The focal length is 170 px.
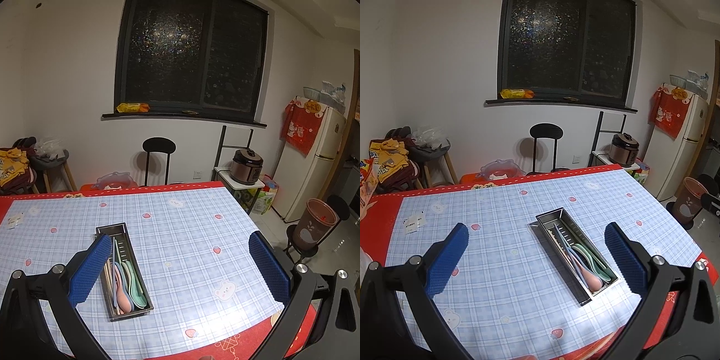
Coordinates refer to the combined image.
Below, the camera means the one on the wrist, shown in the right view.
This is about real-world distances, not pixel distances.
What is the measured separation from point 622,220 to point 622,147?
1028 mm

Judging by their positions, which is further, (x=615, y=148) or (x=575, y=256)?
(x=615, y=148)

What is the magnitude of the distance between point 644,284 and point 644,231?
0.565 metres

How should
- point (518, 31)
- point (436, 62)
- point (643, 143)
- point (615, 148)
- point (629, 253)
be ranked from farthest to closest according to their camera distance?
point (643, 143) → point (615, 148) → point (518, 31) → point (436, 62) → point (629, 253)

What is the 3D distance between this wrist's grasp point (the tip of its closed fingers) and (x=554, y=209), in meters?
0.394

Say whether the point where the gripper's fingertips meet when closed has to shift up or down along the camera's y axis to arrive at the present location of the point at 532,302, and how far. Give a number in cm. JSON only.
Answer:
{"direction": "down", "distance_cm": 24.8}

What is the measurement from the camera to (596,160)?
1.698m

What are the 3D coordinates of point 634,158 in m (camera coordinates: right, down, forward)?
(0.887, -0.204, 1.422)

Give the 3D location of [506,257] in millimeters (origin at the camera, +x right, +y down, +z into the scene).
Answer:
(-88, 206, 412)

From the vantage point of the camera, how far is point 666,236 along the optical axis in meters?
0.476

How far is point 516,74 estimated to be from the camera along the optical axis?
1153 millimetres

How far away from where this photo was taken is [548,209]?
0.572m

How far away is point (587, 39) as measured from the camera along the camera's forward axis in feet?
3.632

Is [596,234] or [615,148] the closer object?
[596,234]

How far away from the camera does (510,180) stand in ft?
2.277

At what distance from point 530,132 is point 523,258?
39.00 inches

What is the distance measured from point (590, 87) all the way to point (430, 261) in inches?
69.49

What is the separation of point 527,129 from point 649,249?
1208mm

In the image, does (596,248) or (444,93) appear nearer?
(596,248)

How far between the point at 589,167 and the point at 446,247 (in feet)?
2.627

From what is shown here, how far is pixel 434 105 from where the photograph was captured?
974mm

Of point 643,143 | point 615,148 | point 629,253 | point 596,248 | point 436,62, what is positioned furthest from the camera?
point 643,143

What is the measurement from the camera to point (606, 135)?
166.6cm

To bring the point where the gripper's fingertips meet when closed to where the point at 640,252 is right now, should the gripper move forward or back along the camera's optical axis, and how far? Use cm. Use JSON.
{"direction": "back", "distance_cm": 5.7}

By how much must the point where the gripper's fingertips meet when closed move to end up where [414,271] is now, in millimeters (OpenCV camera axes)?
(-56, 10, -76)

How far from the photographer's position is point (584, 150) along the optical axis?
1.688 meters

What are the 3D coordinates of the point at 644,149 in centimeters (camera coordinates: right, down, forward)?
(143.6, -42.4, 201.5)
